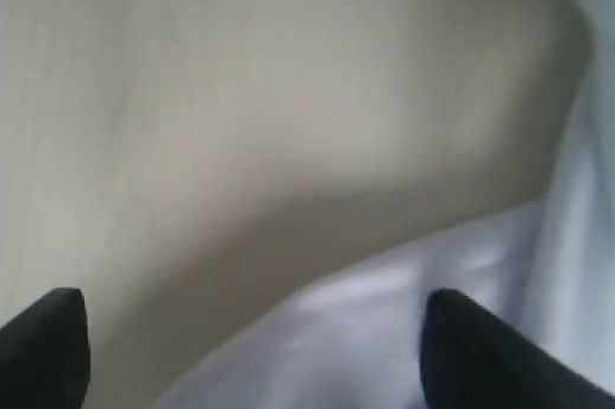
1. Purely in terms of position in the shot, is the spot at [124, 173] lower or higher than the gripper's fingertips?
higher
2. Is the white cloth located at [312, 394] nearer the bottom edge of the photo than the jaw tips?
yes
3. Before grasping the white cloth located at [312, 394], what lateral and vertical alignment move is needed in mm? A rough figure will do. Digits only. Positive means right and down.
(14, 25)
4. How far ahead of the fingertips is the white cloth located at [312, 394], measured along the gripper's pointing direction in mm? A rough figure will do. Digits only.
9
